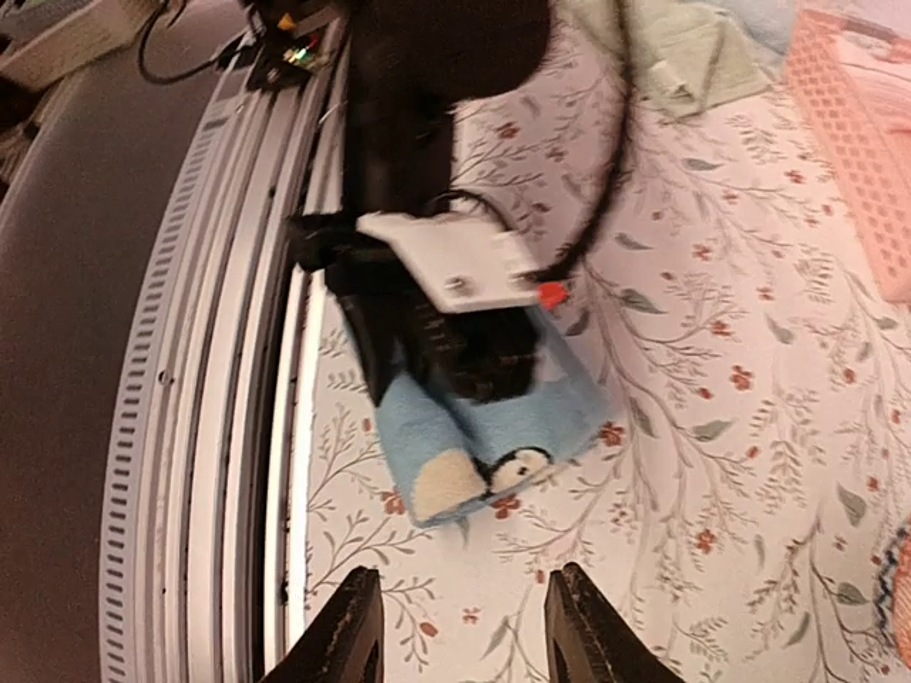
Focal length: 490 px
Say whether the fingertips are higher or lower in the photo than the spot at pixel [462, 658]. In the photo, the fingertips appear higher than the spot at pixel [462, 658].
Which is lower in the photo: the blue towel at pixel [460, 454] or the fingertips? The fingertips are lower in the photo.
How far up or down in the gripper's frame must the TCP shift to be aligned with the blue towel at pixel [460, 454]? The TCP, moving up or down in the tool frame to center on the blue towel at pixel [460, 454], needs to go 6.5 centimeters down.
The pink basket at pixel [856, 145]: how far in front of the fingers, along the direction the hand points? Something like 25.7 centimeters.
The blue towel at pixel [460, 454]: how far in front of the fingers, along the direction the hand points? Something like 12.7 centimeters.
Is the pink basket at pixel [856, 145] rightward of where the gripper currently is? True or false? true
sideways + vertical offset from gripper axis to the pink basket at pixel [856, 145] The gripper should go 32.4 centimeters to the right and 11.0 centimeters up.
